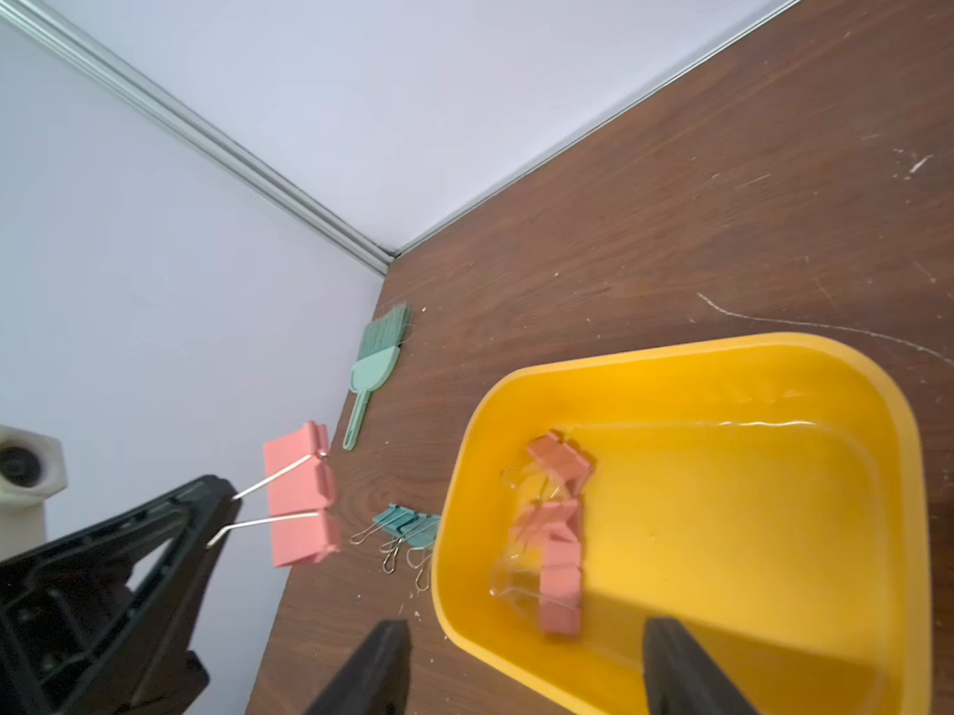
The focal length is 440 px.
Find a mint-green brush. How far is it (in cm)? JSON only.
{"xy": [384, 333], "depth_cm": 64.8}
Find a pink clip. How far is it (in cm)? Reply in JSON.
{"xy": [567, 466], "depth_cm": 31.6}
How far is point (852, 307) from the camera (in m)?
0.243
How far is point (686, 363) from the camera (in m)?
0.228
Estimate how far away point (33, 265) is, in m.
0.494
